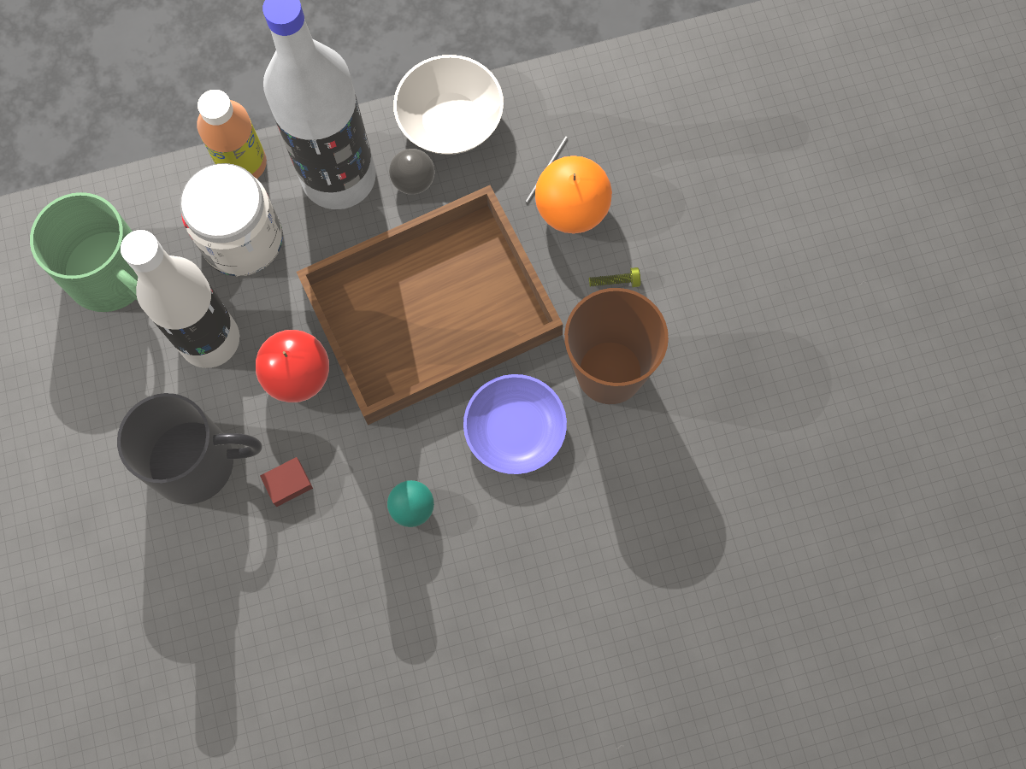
**Between the tray at [430, 304] and the jar at [231, 220], how far is it? No need to be exact. Use a full sentence.**
The real-world distance between the jar at [231, 220] and the tray at [430, 304] is approximately 0.2 meters.

**Is the block at [286, 482] less than 1.8 meters from the camera?**
Yep.

**How far away does the tray at [430, 304] sit from the point where this was shot? No need to be exact. Use a full sentence.**
The range from the camera to the tray at [430, 304] is 1.3 meters.

**What's the z-distance of the bolt at [618, 278] from the camera? No need to be exact. Use a full sentence.**
From the lens, the bolt at [618, 278] is about 1.3 meters away.

**For this image, determine the depth of the jar at [231, 220]. No need to be exact. Use a full sentence.**
The distance between the lens and the jar at [231, 220] is 1.2 meters.

